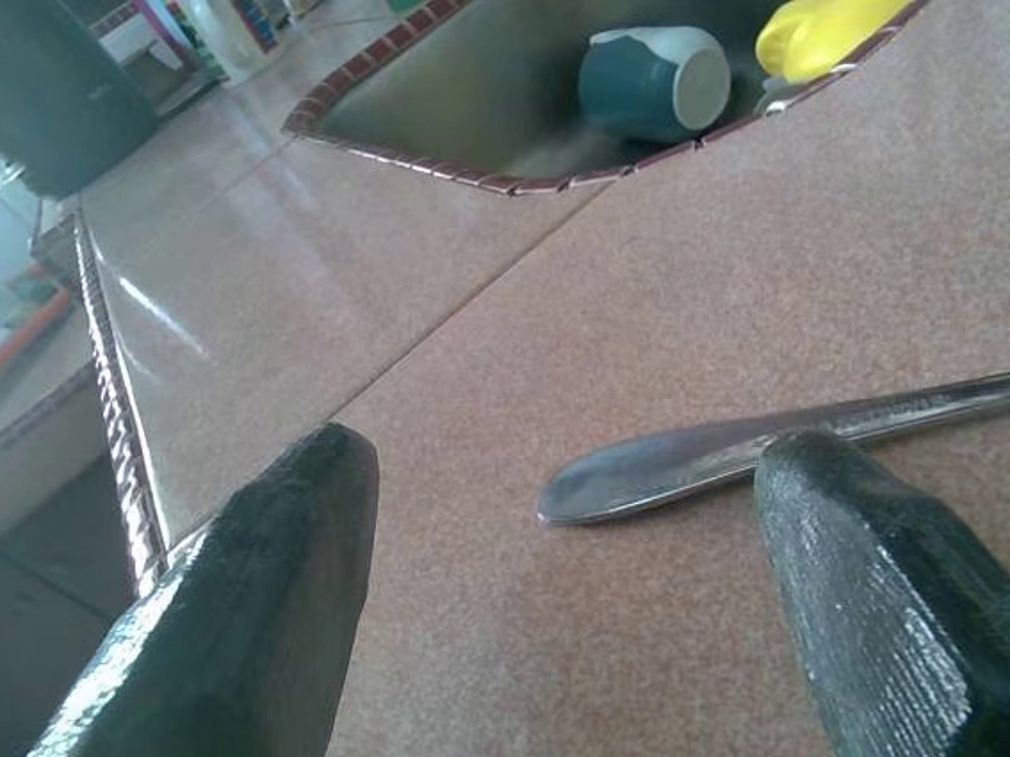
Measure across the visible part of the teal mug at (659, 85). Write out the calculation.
Actual span ≈ 11.1 cm
Opposite edges: (579, 85), (729, 85)
Span in the image = 729 - 579 = 150 px
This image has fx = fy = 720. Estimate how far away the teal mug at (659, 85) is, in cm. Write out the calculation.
Distance = focal length * actual span / span in the image = 720 * 11.1 / 150 = 53.3 cm
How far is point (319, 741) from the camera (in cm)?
7.8
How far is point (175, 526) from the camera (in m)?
0.183
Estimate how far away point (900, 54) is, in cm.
18.1
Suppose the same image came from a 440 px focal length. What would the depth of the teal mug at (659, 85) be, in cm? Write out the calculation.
Distance = focal length * actual span / span in the image = 440 * 11.1 / 150 = 32.6 cm
